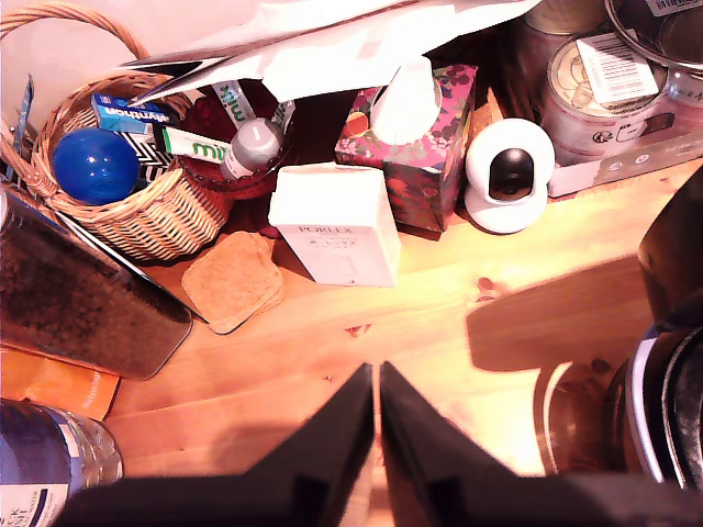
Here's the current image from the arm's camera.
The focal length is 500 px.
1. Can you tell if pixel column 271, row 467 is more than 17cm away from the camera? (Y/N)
N.
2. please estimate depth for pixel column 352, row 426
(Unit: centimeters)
9.5cm.
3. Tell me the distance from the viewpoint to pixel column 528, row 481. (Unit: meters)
0.056m.
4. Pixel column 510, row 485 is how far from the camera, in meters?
0.056m.
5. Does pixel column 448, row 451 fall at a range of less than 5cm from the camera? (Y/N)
N.
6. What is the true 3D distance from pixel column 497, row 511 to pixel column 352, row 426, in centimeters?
4.6cm.
